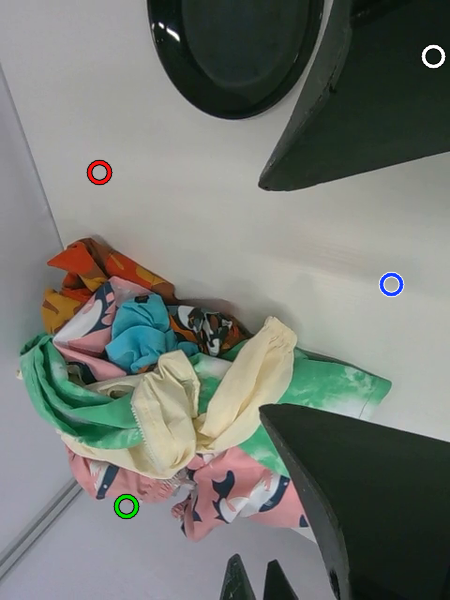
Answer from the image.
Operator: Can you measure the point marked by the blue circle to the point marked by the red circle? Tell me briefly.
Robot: Somewhere around 36.0cm.
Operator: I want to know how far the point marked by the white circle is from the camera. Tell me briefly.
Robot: About 7.0cm from the camera.
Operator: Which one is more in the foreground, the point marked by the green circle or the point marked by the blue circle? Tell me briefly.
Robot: The point marked by the blue circle is closest.
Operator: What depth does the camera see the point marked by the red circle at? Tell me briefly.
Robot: Its depth is about 45.2cm.
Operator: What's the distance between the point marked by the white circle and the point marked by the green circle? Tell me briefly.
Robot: Around 90.6cm, point to point.
